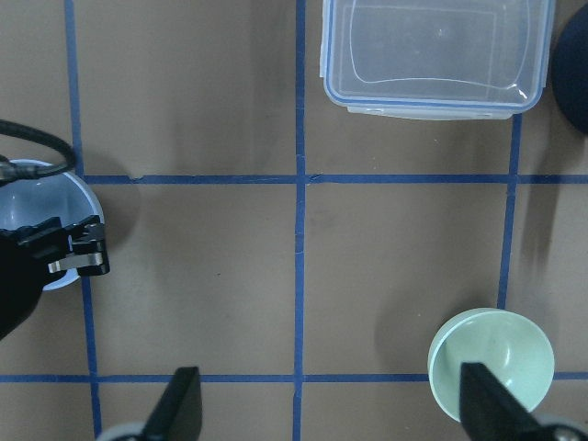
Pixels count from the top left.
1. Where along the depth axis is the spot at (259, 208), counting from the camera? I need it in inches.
About 18.6 in
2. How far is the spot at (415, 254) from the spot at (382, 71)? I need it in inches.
About 8.2 in
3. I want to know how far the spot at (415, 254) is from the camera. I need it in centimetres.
About 48.3 cm
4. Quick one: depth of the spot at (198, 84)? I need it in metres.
About 0.452 m
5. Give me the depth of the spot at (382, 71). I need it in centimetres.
About 37.8 cm
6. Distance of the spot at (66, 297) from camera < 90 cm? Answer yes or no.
Yes
